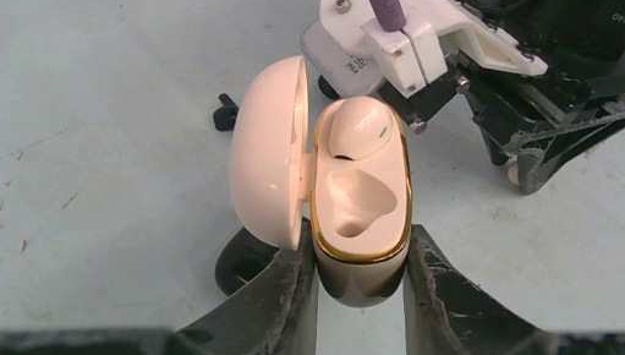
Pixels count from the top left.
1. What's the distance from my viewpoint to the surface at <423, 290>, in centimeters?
9.7 cm
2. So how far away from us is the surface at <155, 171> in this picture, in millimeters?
312 mm
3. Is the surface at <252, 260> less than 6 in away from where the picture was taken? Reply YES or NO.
NO
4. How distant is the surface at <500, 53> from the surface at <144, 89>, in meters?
0.245 m
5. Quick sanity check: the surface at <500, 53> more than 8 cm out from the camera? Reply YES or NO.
YES
